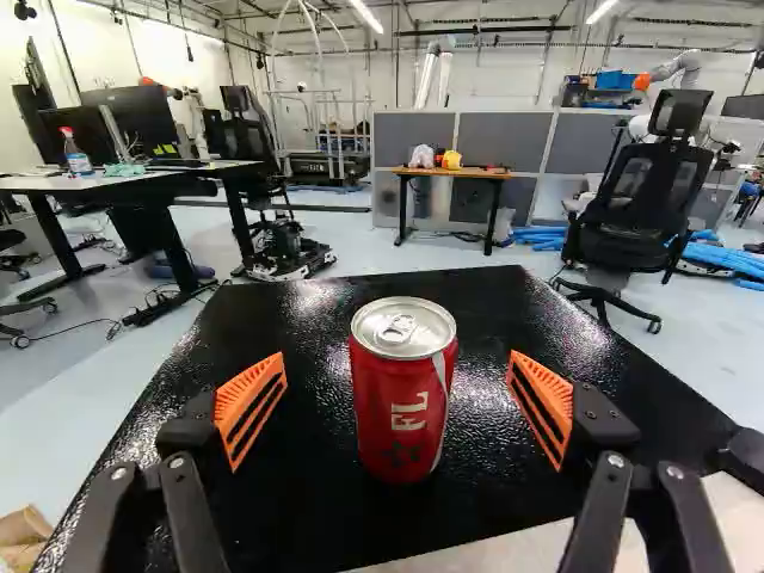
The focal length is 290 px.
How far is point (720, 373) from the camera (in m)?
1.383
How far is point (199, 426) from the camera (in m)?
0.114
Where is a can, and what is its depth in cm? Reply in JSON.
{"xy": [405, 413], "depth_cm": 14.7}
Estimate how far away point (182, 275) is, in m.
1.781
